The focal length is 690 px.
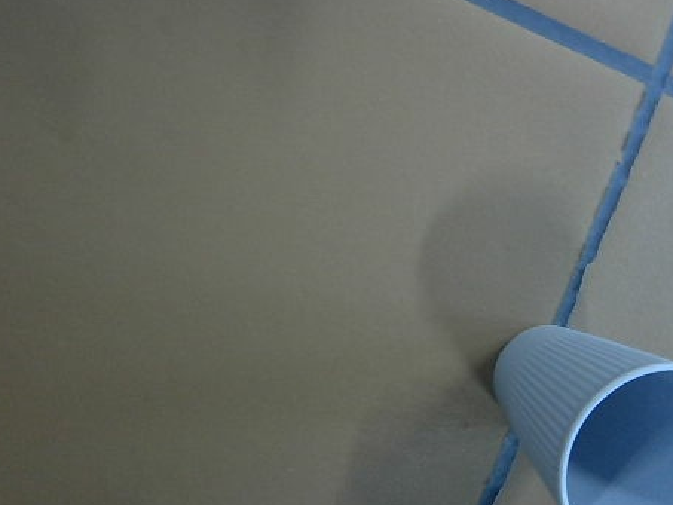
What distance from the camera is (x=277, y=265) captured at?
13.29 inches

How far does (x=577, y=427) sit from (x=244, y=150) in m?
0.190

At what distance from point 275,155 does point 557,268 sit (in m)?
0.156

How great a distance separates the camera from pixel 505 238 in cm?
34.9

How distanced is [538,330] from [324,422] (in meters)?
0.117

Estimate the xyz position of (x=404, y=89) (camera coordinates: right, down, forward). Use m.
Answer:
(0.033, -0.079, 0.332)

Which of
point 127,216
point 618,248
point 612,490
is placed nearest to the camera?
point 612,490

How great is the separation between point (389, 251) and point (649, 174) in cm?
14.4

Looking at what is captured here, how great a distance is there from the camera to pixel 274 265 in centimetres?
33.8

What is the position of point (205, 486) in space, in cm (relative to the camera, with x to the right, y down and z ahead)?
(-6.4, 11.5, 35.0)

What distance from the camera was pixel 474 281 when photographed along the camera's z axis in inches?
13.78

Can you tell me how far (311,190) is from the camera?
334mm

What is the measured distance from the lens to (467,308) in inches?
13.85

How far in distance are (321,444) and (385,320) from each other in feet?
0.233

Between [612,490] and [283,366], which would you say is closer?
[612,490]

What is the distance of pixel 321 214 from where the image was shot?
0.337 metres

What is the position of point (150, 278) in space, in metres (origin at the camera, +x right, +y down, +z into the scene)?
(-0.087, 0.012, 0.332)

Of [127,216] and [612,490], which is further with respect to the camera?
[127,216]

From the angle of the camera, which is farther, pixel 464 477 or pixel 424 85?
pixel 464 477

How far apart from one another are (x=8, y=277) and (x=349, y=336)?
0.159 meters

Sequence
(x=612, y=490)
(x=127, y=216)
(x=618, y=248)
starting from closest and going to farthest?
(x=612, y=490), (x=127, y=216), (x=618, y=248)

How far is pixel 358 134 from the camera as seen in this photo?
33.3 cm

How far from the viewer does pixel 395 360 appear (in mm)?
352
